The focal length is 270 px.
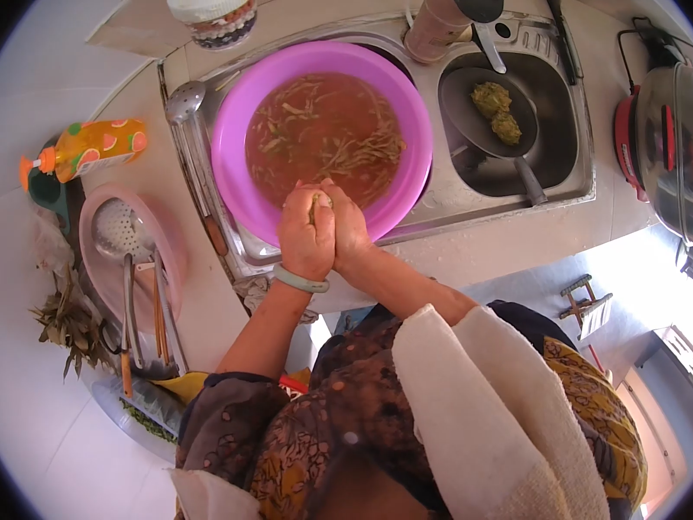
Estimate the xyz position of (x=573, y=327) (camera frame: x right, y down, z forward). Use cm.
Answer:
(143.1, 43.7, 118.2)

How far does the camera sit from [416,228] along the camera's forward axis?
0.420 meters

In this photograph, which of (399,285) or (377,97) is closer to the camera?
(399,285)

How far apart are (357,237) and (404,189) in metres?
0.134

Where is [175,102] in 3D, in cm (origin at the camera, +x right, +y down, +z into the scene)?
(-26.7, -24.2, 29.6)

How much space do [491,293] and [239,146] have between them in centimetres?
125.7

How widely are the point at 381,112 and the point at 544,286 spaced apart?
1308mm

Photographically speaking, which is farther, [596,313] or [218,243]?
[596,313]

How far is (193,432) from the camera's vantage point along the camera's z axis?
0.199 metres

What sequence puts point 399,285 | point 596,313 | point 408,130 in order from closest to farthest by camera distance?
point 399,285
point 408,130
point 596,313

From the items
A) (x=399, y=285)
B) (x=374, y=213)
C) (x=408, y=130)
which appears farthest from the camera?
(x=374, y=213)

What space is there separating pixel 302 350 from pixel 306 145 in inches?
20.69

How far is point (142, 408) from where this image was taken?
45.5 centimetres

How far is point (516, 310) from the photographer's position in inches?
9.67

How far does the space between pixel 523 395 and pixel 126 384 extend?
65.7 cm

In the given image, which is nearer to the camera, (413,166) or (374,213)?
(413,166)

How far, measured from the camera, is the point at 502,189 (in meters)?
0.466

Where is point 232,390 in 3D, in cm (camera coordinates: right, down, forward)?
(-11.8, 13.5, 23.4)

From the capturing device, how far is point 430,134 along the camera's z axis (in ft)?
1.159

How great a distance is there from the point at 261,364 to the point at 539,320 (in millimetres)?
306

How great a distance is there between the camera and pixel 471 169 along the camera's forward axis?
1.541 ft

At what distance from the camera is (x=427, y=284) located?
0.314m

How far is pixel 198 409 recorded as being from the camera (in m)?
0.213
